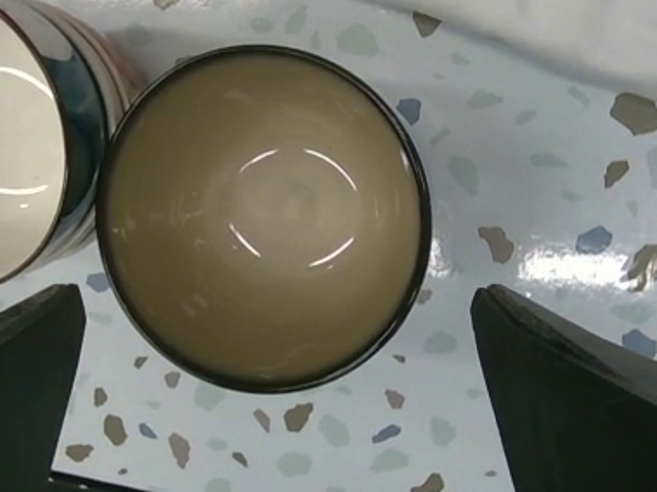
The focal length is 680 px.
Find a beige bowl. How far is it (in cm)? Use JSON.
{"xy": [262, 210], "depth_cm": 29.6}
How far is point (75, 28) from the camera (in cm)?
27.5
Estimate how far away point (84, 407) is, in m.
0.394
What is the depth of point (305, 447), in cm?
35.8
